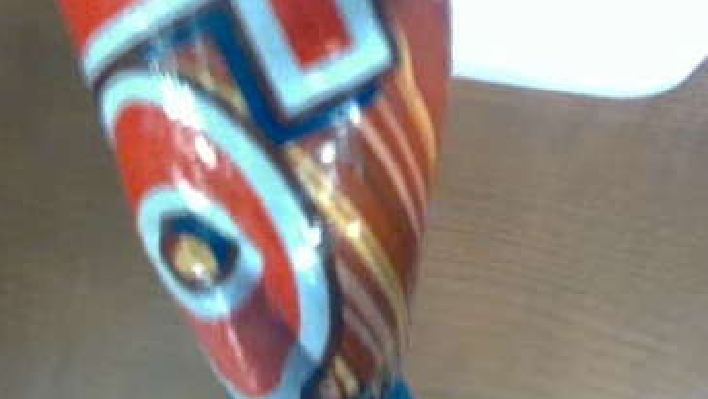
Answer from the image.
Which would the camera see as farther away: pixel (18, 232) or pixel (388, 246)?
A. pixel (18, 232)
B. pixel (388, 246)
A.
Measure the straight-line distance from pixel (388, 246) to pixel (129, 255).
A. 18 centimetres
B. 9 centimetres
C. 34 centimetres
A.
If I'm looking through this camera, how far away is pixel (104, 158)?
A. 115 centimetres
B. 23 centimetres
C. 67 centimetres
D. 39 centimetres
B.
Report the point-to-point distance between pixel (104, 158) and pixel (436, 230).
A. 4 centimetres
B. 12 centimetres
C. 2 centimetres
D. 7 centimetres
B.
